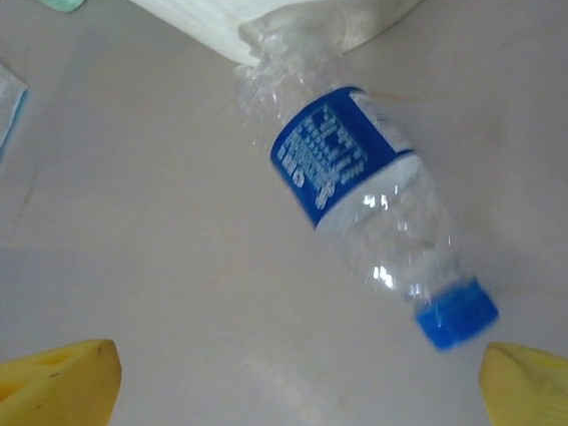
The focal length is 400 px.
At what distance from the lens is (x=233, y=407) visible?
234 mm

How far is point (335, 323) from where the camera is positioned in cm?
20.9

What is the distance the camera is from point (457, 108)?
7.49 inches

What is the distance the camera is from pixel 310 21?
193 mm

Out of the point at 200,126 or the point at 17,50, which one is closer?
the point at 200,126

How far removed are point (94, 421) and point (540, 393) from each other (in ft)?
0.30

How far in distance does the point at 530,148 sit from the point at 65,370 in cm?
19.0

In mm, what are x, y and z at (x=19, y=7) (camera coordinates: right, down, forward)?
(-273, -213, 415)

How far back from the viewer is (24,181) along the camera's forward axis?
0.38 m

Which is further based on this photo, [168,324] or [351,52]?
[168,324]

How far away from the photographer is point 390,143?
0.16 m

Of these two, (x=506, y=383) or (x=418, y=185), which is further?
(x=418, y=185)

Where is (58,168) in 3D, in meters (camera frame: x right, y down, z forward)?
(-0.198, -0.039, 0.350)

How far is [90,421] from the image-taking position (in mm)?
83

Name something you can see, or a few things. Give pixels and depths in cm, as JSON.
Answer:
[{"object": "fallen bottle", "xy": [362, 193], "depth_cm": 15.5}, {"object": "bin", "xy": [307, 15], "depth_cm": 18.9}]

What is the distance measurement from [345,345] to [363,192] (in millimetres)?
92

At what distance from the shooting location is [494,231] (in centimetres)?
17.6

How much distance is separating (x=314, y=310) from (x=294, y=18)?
0.15 metres
